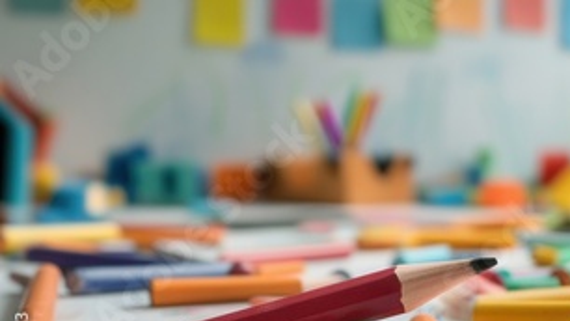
real length of the pencil holder cup = 12 centimetres.
the pencil holder cup z-depth = 127 centimetres.
